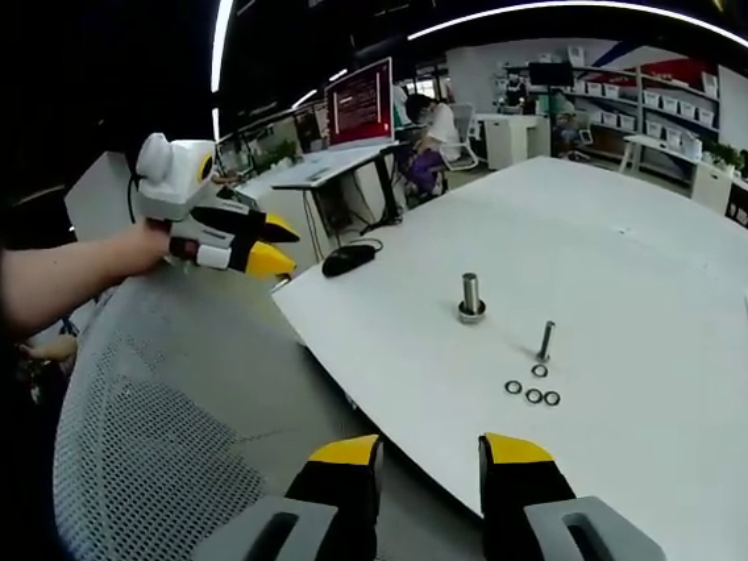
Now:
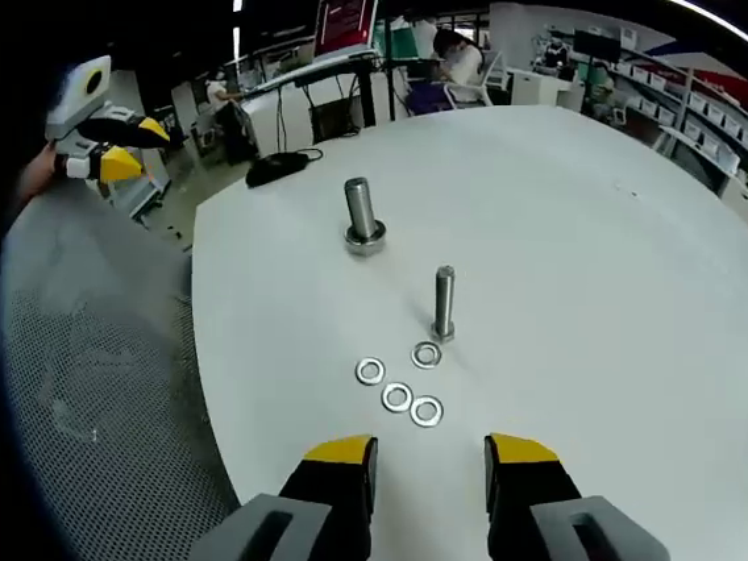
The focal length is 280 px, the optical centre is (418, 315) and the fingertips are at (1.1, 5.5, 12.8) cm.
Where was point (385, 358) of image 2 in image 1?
[518, 379]
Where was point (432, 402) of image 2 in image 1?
[553, 394]
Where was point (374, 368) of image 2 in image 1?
[515, 383]
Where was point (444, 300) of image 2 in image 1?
[548, 339]
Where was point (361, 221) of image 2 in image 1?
[471, 302]
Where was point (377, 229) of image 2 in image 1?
[480, 305]
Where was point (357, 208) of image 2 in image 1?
[470, 294]
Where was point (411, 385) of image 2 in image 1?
[538, 388]
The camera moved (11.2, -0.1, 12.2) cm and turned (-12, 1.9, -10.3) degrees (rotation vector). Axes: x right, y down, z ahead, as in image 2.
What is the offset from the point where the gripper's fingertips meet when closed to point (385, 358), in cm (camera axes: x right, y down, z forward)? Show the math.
In image 1: (518, 379)
Lens distortion: too large to triangulate
Depth by eye ≈ 17.6 cm
Right of the camera = (x − centre x) × depth ÷ focal length = (385 − 418) × 17.6 ÷ 280 = -2.1 cm
Down from the camera = (y − centre y) × depth ÷ focal length = (358 − 315) × 17.6 ÷ 280 = 2.7 cm
From the fingertips = (right, down, depth) − fingertips = (-2.1, 2.7, 17.6) − (1.1, 5.5, 12.8) = (-3.2, -2.8, 4.8) cm
Between the fingers? no
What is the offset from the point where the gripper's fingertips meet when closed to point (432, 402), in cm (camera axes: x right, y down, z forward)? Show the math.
In image 1: (553, 394)
Lens distortion: too large to triangulate
Depth by eye ≈ 15.7 cm
Right of the camera = (x − centre x) × depth ÷ focal length = (432 − 418) × 15.7 ÷ 280 = 0.8 cm
Down from the camera = (y − centre y) × depth ÷ focal length = (402 − 315) × 15.7 ÷ 280 = 4.9 cm
From the fingertips = (right, down, depth) − fingertips = (0.8, 4.9, 15.7) − (1.1, 5.5, 12.8) = (-0.3, -0.6, 2.9) cm
Between the fingers? no
